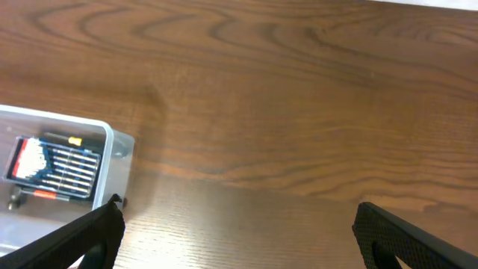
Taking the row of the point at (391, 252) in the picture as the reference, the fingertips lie above it.
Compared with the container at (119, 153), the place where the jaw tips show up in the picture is lower.
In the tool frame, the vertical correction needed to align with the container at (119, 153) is 12.2 cm down.
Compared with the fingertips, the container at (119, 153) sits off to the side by 19.4 cm to the left.
